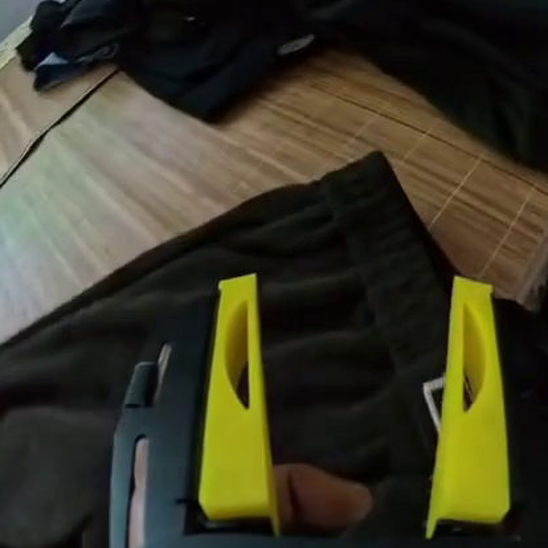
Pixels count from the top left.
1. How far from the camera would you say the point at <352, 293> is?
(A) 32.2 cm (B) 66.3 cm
A
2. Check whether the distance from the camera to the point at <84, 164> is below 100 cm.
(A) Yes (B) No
A
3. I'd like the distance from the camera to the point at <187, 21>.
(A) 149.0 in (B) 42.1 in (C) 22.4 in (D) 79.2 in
C
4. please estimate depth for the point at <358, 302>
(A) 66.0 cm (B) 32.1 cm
B
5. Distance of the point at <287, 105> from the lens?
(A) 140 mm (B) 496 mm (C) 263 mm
B
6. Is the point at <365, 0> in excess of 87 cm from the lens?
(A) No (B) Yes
A
